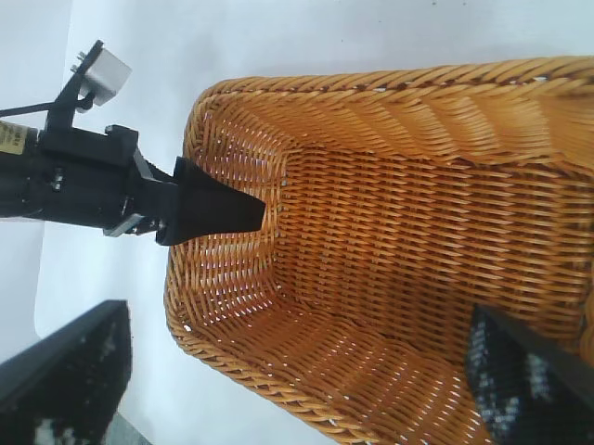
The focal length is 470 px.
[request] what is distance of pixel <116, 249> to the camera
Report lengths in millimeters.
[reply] ~559 mm
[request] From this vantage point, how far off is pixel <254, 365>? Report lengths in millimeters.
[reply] ~291 mm
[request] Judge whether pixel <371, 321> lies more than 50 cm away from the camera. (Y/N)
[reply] N
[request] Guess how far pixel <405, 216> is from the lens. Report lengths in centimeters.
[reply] ~30.3 cm
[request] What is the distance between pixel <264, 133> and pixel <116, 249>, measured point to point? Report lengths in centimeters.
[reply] ~30.2 cm
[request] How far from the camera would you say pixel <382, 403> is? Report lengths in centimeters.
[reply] ~25.3 cm
